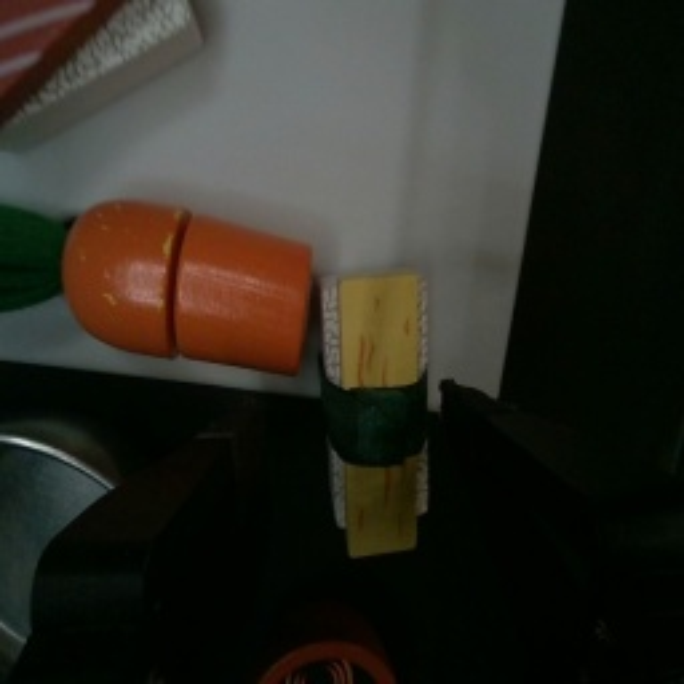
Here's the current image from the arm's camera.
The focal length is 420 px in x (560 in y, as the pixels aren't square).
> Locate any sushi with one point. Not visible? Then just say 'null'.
(372, 402)
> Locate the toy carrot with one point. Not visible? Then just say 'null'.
(188, 281)
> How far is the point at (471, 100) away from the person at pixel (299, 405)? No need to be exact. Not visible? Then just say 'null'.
null
